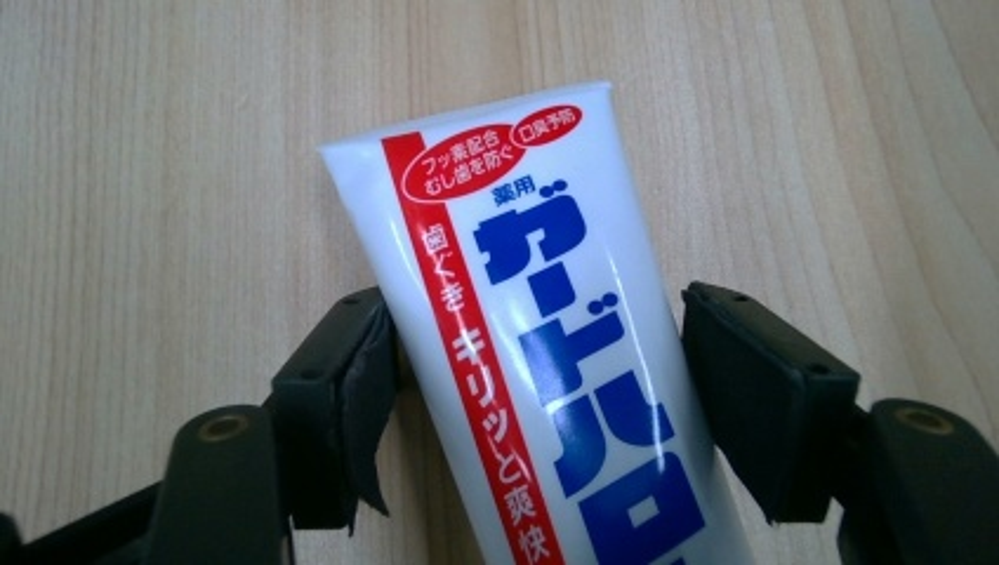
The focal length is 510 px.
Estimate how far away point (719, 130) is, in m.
0.12
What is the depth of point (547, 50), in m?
0.12
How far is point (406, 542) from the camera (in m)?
0.10
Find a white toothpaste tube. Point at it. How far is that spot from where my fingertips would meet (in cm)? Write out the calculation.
Where the fingertips would meet: at (539, 312), depth: about 11.2 cm
White toothpaste tube: at (486, 189), depth: about 9.0 cm
Ahead = object depth - fingertip depth = 9.0 - 11.2 = -2.2 cm
Right of the fingertips: about -1.1 cm
Down from the fingertips: about -2.3 cm
Total distance = sqrt(ahead^2 + right^2 + down^2) = sqrt((-2.2)^2 + (-1.1)^2 + (-2.3)^2) = 3.4 cm
